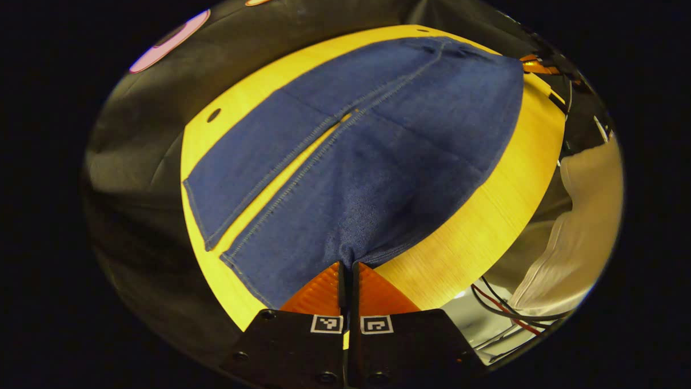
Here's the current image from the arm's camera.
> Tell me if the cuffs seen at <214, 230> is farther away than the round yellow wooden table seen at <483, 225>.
Yep.
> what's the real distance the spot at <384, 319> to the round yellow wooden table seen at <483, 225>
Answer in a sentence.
They're about 164 millimetres apart.
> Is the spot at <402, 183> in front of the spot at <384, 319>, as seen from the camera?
Nope.
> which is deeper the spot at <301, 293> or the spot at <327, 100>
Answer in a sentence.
The spot at <327, 100> is farther.
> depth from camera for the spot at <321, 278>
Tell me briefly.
Maybe 117 millimetres.
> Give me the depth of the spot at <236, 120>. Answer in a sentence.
The camera is 311 millimetres from the spot at <236, 120>.
